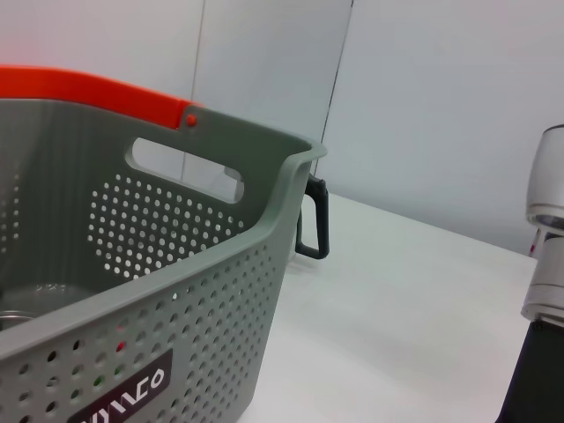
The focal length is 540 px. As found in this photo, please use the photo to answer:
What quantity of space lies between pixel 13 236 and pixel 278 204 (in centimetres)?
26.6

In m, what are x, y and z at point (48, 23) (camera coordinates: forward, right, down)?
(0.435, -0.182, -0.154)

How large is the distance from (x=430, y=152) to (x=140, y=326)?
0.79 m

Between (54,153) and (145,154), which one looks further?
(145,154)

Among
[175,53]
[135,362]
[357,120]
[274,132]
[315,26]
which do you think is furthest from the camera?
[357,120]

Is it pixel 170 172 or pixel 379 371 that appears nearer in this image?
pixel 379 371

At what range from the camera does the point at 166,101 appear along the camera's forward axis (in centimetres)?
41.4

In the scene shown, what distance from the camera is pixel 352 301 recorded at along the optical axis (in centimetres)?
58.0

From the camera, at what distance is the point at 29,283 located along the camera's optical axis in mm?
463

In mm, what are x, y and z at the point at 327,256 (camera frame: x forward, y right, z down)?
(685, 65, 54)

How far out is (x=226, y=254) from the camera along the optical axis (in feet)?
0.81

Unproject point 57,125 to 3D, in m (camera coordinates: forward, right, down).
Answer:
(0.436, -0.176, -0.072)

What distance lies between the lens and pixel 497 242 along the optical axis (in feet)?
3.00

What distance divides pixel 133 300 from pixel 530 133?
0.82 m

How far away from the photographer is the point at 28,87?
414 millimetres

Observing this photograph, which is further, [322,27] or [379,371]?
[322,27]

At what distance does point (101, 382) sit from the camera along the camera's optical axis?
205 mm

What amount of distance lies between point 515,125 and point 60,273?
2.341 ft

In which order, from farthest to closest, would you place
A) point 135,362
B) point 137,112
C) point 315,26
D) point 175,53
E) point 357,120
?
point 357,120, point 315,26, point 175,53, point 137,112, point 135,362

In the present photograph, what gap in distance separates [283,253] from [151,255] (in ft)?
0.50

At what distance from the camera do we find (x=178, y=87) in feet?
1.96

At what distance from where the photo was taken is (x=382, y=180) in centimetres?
96.3

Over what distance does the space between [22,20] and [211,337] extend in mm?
301
